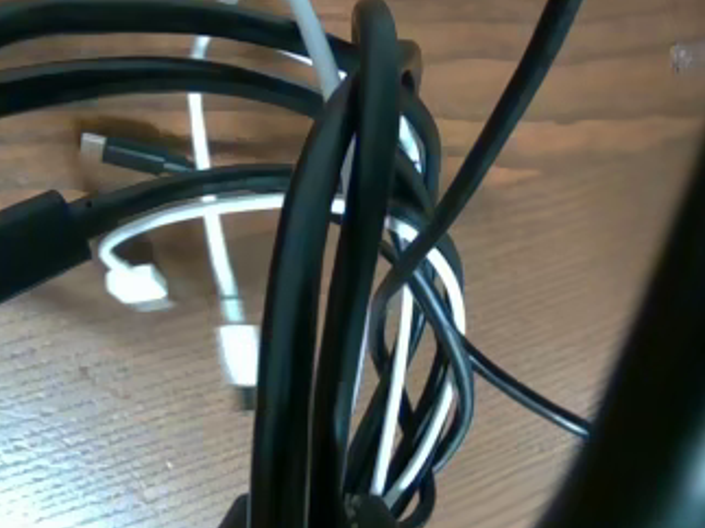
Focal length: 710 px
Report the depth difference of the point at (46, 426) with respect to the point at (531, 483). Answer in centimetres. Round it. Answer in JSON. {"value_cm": -13}
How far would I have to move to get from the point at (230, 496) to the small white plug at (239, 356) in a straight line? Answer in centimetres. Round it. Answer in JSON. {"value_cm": 5}
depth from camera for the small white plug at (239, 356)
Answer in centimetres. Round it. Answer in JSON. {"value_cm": 25}
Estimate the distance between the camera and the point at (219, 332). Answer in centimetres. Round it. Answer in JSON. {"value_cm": 24}
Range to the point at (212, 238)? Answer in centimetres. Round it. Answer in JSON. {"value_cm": 24}
